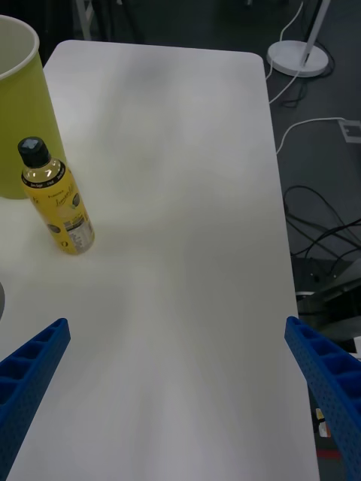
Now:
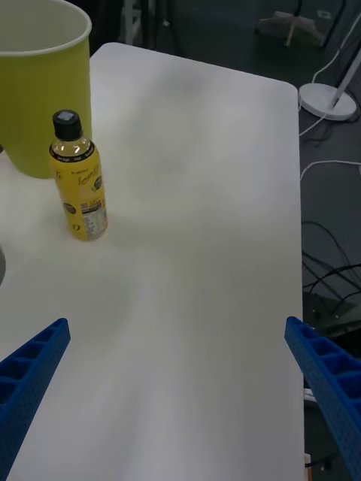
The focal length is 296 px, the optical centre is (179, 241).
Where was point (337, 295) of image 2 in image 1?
[333, 254]
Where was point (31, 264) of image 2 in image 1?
[28, 287]
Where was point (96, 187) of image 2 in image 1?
[75, 204]
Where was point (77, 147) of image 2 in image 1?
[49, 171]
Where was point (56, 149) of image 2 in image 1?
[27, 176]
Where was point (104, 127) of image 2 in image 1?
[74, 134]
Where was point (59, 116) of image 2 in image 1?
[24, 144]
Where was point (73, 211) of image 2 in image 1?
[57, 230]
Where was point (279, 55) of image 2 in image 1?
[242, 16]
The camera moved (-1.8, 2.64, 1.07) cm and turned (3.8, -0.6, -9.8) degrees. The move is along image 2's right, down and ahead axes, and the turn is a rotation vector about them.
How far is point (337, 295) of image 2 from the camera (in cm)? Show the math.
Same point in image 1: (333, 254)
Lens distortion: small
Without the rotation = (333, 254) rotated by (-3.8, 0.6, 9.8) degrees = (332, 301)
Shift in y = 301 - 295 = 6 px, too small to triangulate
Depth: about 137.6 cm
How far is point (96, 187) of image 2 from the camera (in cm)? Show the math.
Same point in image 1: (75, 204)
Lens distortion: small
Without the rotation = (75, 204) rotated by (-3.8, 0.6, 9.8) degrees = (85, 207)
Shift in y = 207 - 187 = 20 px
Pixels from centre = 207 - 241 = -34 px
Depth = (focal length * move down - pixels from centre * move ahead) / shift = (296 * 2.64 - (-34) * 1.07) / 20 = (781.44 - (-36.38)) / 20 = 817.82 / 20 = 40.9 cm
